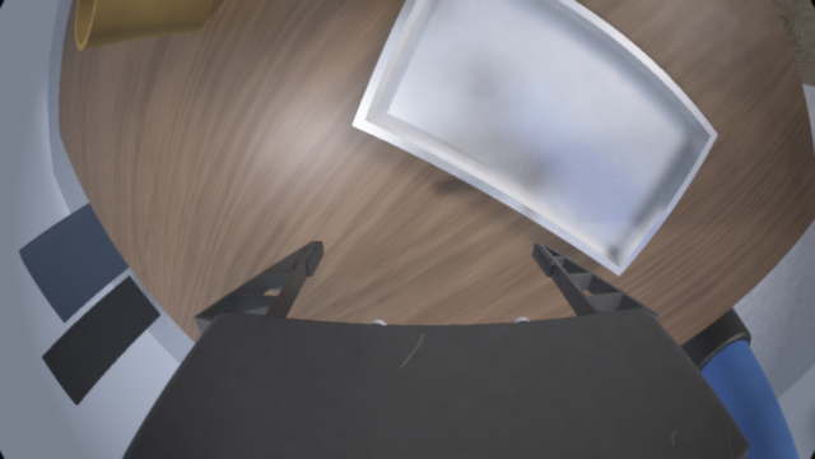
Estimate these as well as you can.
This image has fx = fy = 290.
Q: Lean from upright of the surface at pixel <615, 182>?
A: 90°
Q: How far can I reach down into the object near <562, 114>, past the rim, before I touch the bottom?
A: 0.013 m
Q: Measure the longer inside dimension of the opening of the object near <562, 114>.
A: 0.172 m
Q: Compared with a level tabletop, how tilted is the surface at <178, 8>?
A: 88°
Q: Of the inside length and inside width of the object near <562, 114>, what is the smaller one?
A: 0.100 m
